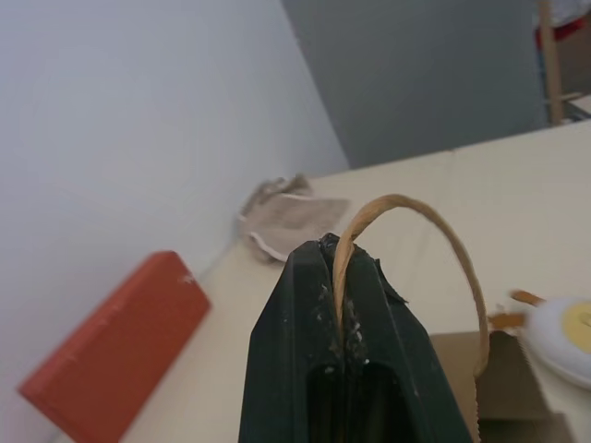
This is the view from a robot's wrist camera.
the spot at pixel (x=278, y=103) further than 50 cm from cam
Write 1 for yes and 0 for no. 1
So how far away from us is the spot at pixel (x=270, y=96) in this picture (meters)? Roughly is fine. About 0.82 m.
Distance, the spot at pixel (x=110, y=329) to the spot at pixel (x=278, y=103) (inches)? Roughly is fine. About 24 in.
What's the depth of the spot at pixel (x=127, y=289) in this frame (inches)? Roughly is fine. About 18 in.
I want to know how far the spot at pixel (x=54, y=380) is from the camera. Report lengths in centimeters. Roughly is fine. About 38 cm.
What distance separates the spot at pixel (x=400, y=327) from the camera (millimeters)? About 63 mm.
